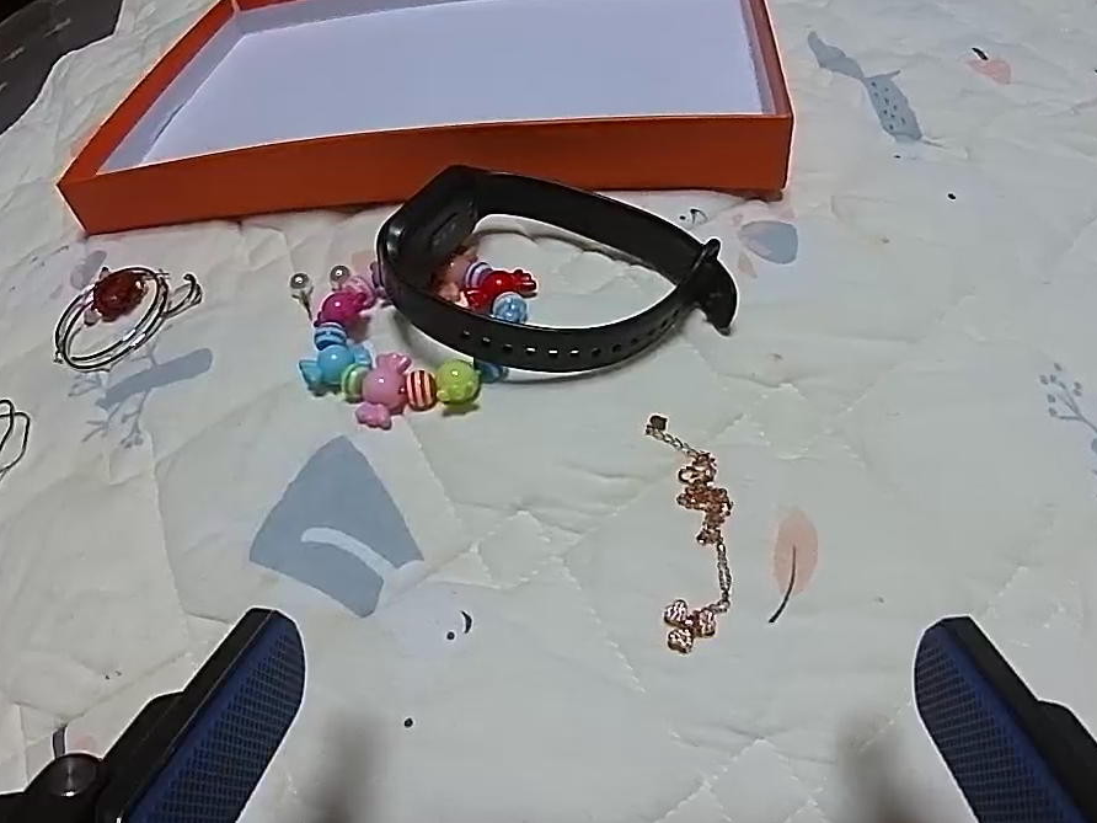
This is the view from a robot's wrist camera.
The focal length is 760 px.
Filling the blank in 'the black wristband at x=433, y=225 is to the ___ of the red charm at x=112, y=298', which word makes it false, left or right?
Left.
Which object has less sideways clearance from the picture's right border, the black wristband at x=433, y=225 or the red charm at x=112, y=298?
The black wristband.
